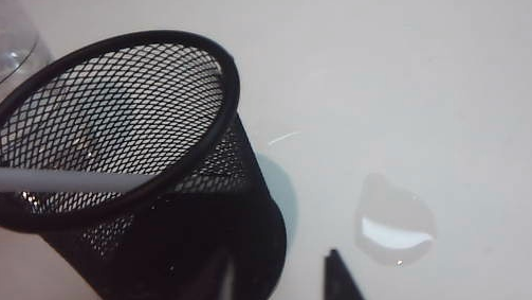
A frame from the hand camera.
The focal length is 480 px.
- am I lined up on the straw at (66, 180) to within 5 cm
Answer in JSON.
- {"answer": false}
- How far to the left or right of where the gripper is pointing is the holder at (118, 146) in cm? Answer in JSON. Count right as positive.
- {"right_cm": -8.7}
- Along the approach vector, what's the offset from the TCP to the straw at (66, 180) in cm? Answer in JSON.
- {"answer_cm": 5.3}
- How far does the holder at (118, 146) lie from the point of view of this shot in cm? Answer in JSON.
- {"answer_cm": 22.0}
